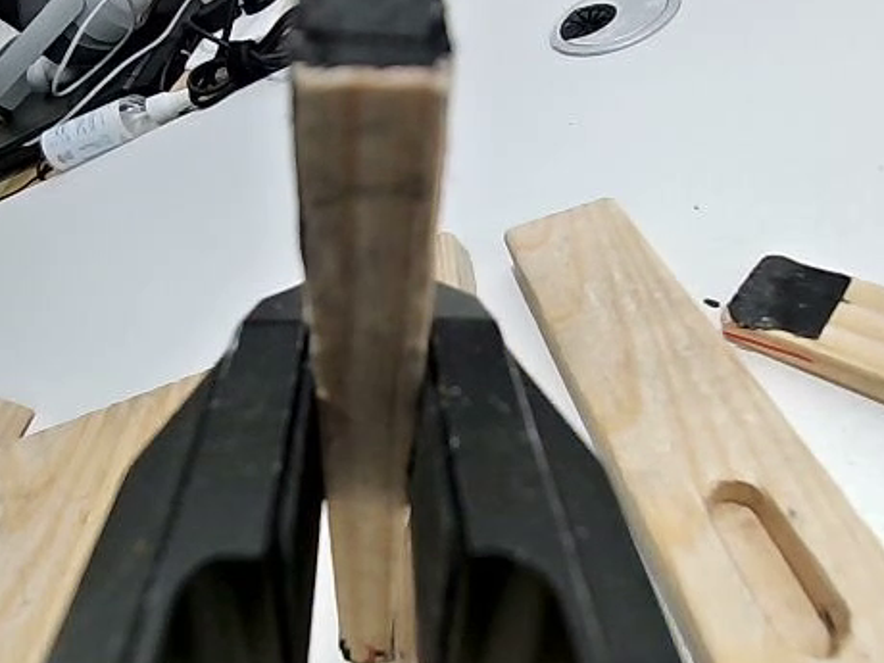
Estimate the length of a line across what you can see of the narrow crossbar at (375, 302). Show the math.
Real size ≈ 1.4 cm
Edge pixels: (304, 302), (433, 302)
Size in pixels = 433 − 304 = 129 px
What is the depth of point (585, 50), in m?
0.279
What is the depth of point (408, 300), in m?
0.060
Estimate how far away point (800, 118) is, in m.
0.197
